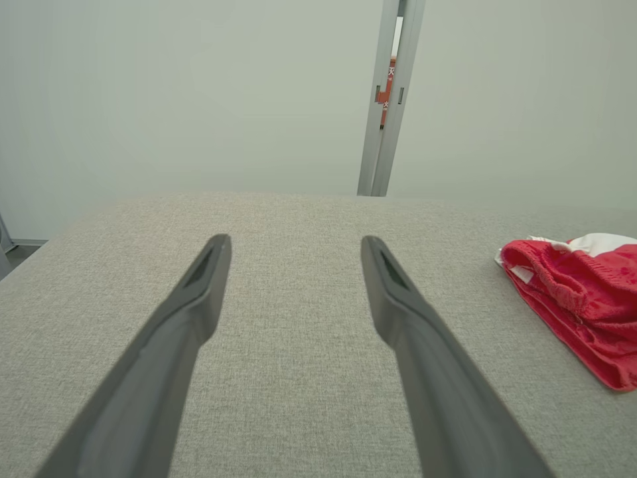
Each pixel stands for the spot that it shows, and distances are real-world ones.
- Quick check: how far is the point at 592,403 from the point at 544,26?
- Just about 75.3 centimetres.
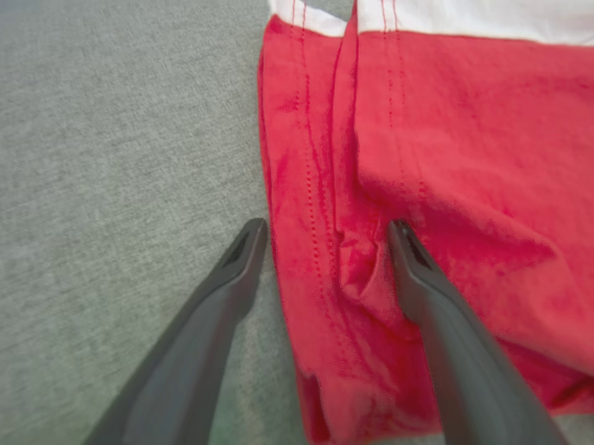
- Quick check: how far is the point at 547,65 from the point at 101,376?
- Just about 19.5 centimetres.
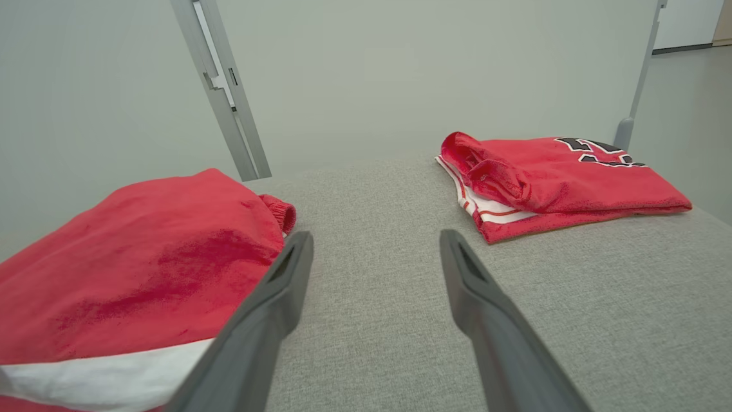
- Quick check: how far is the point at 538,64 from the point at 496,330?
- Just about 84.5 centimetres.
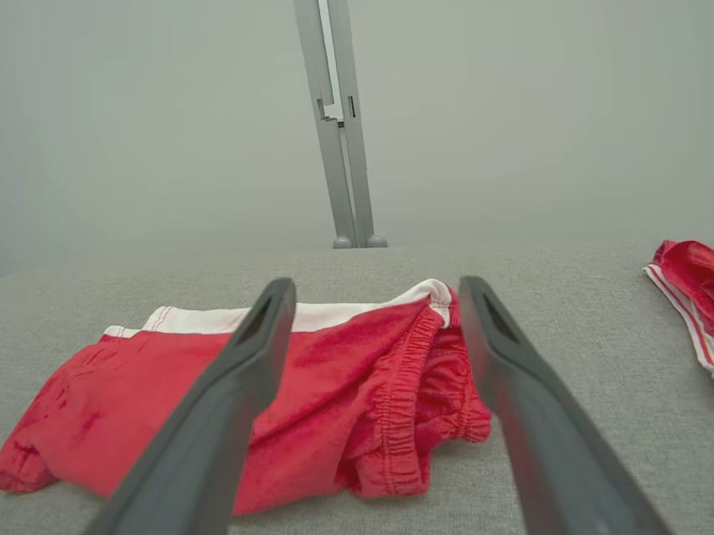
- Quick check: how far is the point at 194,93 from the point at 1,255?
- Just about 73.4 centimetres.
